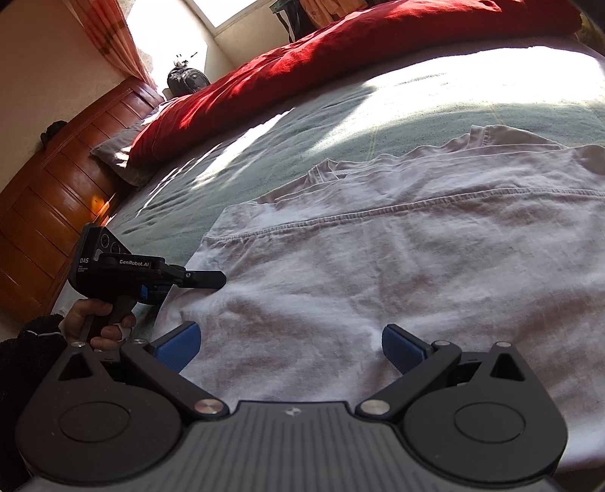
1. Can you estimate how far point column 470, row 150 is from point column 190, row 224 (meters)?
It comes to 0.422 meters.
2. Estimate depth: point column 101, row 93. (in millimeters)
Its depth is about 1162 millimeters.
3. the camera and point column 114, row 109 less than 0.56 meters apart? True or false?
False
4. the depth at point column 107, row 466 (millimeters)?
Around 33 millimeters.
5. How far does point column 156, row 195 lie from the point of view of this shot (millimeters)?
Around 782 millimeters.
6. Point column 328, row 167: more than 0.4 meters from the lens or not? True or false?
False
